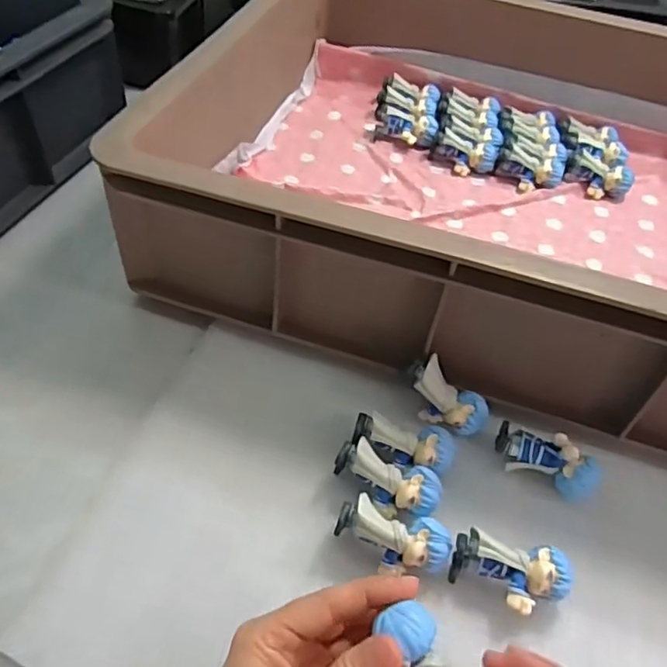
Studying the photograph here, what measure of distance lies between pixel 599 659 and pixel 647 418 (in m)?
0.14

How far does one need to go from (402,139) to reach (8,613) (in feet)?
1.63

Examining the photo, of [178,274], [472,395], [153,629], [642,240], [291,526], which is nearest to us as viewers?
[153,629]

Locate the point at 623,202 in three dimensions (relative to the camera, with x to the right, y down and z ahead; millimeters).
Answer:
(276, -125, 559)

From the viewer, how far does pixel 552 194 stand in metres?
0.56

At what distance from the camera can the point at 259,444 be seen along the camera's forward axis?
378 millimetres

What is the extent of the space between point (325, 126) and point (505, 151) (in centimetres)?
18.0

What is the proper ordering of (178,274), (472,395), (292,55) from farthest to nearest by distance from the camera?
(292,55)
(178,274)
(472,395)

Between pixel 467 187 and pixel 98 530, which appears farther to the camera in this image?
pixel 467 187

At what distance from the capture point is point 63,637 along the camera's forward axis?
0.29m

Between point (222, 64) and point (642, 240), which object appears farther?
point (642, 240)

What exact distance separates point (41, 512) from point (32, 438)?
0.06 metres

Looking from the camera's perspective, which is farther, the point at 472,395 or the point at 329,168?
the point at 329,168

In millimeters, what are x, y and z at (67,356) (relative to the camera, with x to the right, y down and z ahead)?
(-186, 16, 411)

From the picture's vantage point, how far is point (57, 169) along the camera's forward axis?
19.75 inches

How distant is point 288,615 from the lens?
0.26 m

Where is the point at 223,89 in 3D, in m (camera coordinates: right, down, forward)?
(-0.084, -0.188, 0.452)

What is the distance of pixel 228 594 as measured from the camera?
0.32 metres

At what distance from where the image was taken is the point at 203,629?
306mm

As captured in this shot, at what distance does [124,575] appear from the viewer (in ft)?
1.05

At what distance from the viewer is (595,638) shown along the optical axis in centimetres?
31.9

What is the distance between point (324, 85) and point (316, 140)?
109 mm

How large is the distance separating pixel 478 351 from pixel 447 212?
165mm
